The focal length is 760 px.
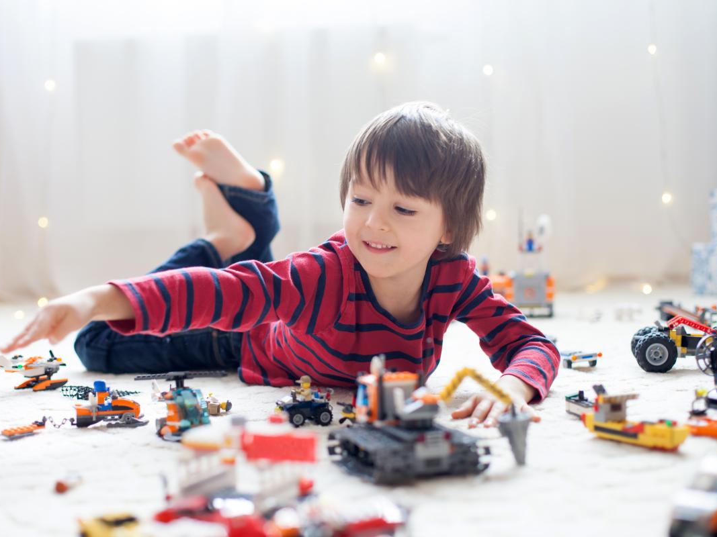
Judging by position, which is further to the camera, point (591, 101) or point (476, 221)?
point (591, 101)

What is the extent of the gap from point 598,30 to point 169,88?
1564mm

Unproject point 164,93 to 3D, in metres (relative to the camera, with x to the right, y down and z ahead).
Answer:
(-0.70, -0.63, 2.72)

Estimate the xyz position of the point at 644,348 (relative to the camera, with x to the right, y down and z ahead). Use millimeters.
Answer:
(486, 136, 1288)

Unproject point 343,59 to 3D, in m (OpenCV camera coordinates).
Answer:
(-0.05, -0.74, 2.69)

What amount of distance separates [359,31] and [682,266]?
1.48 m

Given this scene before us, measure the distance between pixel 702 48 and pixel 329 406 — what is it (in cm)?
242

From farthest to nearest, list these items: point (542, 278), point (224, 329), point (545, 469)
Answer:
point (542, 278) → point (224, 329) → point (545, 469)

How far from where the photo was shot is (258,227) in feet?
5.37

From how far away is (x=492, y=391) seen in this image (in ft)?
2.65

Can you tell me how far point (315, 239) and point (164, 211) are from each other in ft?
1.82

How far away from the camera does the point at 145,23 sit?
8.76 ft

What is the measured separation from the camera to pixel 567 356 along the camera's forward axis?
1.36 meters

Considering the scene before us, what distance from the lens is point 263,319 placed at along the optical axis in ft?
3.30

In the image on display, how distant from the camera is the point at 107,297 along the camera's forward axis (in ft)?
2.75

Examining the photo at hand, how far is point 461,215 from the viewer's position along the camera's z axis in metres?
1.15

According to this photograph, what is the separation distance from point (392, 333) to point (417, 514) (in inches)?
19.5

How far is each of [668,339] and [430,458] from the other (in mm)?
726

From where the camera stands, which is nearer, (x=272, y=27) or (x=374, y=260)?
(x=374, y=260)

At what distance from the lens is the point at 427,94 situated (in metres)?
2.69

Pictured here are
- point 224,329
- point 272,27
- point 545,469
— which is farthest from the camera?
point 272,27

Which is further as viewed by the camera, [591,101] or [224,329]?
[591,101]

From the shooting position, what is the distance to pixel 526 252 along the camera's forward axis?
2322 mm
